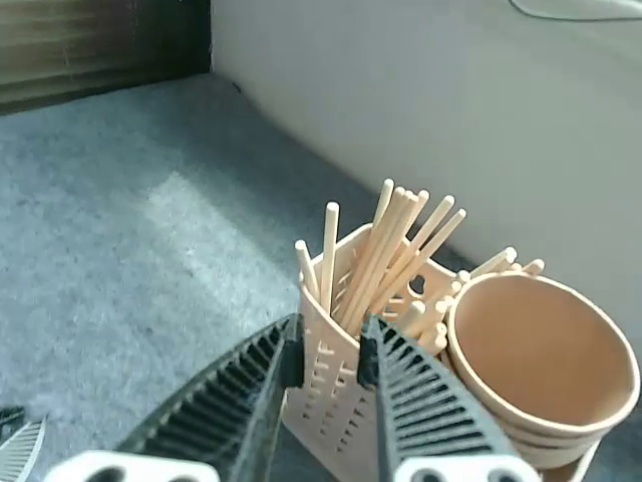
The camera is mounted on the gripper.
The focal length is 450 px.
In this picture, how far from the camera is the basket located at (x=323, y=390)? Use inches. About 10.1 inches from the camera.
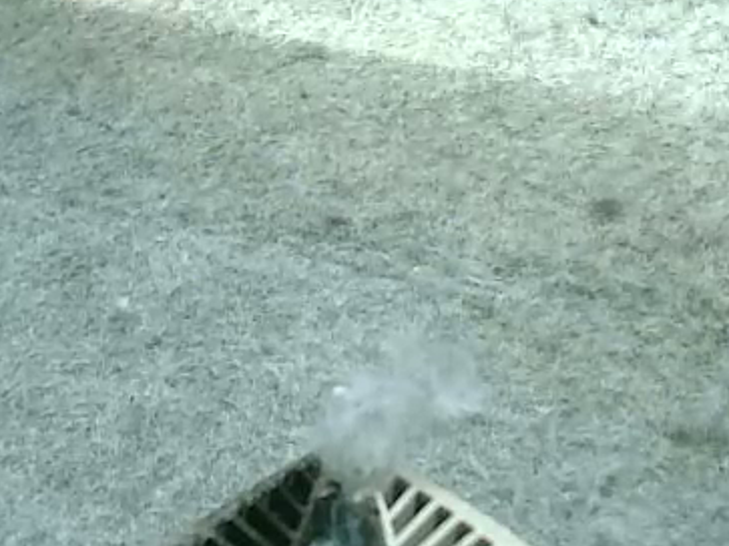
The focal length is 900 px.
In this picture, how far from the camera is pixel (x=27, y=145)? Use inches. About 10.9 inches from the camera.
